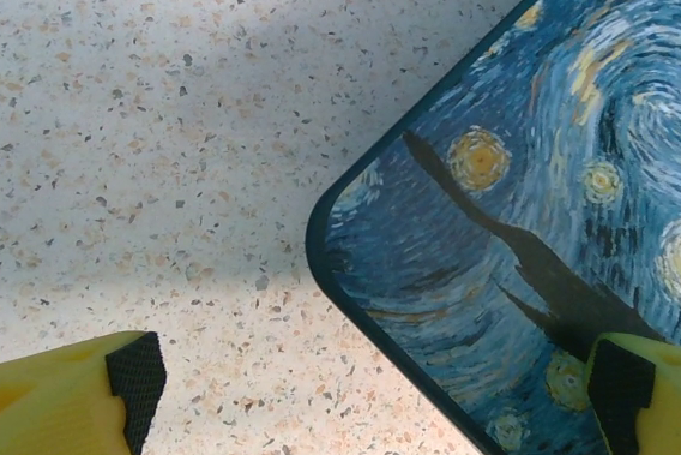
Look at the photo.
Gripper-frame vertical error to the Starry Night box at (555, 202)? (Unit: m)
up by 0.025
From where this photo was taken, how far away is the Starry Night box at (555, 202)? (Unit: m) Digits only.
0.099
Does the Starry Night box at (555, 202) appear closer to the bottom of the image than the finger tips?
no
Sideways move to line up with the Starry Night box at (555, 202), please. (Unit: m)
right by 0.039
